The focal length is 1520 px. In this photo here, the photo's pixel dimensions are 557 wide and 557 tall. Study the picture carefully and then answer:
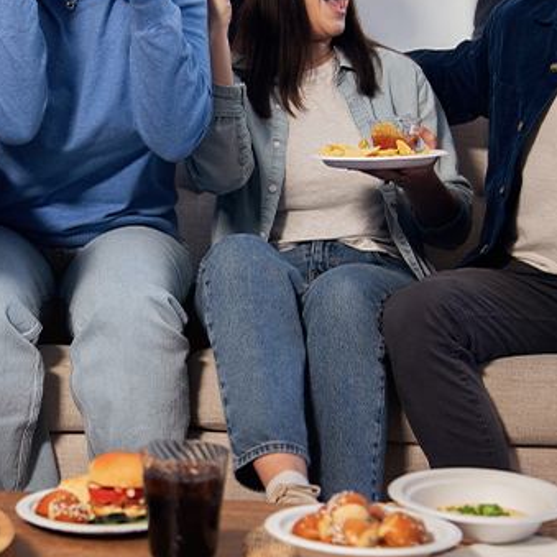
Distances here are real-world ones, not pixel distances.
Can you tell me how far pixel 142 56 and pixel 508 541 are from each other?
4.15 feet

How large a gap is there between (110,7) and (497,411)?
987 mm

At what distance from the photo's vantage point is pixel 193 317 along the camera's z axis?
9.03 ft

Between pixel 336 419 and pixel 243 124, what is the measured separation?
1.93ft

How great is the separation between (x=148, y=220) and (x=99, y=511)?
1.18 m

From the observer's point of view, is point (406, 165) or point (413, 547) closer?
point (413, 547)

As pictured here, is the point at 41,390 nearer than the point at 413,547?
No

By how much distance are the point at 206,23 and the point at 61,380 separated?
2.29ft

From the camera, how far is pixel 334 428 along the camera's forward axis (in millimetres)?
2504

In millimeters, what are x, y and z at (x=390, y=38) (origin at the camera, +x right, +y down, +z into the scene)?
(358, -769, 4892)

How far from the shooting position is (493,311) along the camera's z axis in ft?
8.50

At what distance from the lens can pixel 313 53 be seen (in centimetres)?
298

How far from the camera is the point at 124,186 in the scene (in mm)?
2725

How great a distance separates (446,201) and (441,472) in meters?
1.16

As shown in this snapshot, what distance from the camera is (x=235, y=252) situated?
8.58 feet

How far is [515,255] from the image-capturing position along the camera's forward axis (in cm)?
280

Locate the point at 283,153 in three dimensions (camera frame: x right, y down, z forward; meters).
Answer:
(0.01, -0.23, 2.85)

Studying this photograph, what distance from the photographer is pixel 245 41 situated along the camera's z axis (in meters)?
2.98

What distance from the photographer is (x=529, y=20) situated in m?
2.86

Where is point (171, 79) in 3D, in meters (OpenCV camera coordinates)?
(-0.18, -0.33, 2.55)
